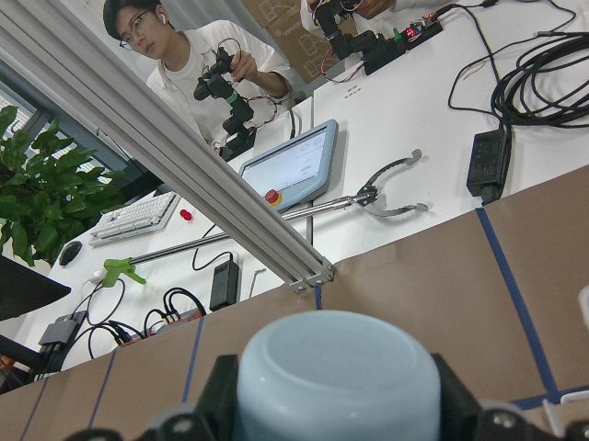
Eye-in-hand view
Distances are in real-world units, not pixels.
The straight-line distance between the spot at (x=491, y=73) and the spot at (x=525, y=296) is 51 centimetres.
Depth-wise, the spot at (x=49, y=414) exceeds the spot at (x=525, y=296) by 41 centimetres.
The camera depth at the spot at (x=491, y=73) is 79 centimetres.
